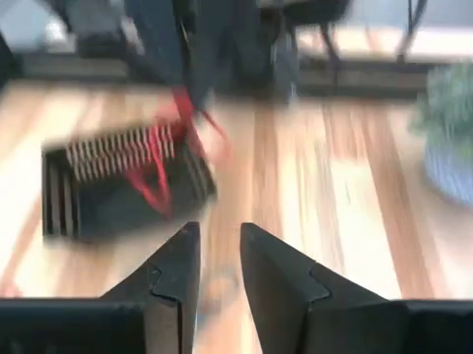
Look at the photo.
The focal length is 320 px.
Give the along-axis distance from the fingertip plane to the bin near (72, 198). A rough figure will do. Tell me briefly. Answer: 8 inches ahead.
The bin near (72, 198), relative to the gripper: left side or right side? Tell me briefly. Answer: For the bin near (72, 198), it's left.
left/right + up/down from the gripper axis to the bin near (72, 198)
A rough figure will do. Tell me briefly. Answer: Move the gripper 5 inches left and 3 inches down.
